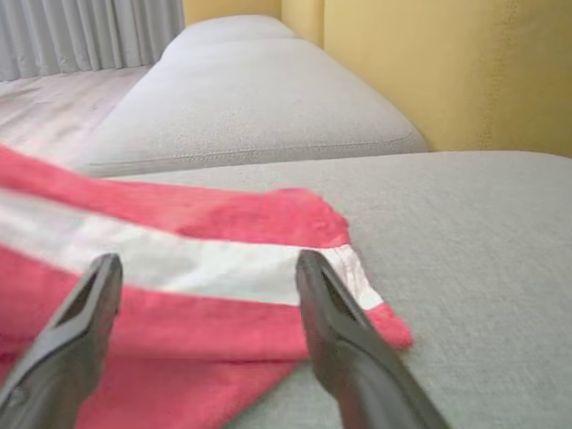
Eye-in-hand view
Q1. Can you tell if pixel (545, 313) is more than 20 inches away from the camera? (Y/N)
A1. N

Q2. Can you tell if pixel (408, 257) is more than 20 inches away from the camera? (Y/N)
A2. N

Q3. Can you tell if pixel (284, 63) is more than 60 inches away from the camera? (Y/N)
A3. N

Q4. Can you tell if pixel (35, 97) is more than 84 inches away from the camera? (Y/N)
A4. Y

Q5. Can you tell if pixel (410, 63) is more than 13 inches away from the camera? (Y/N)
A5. Y

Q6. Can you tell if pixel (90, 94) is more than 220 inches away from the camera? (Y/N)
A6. N

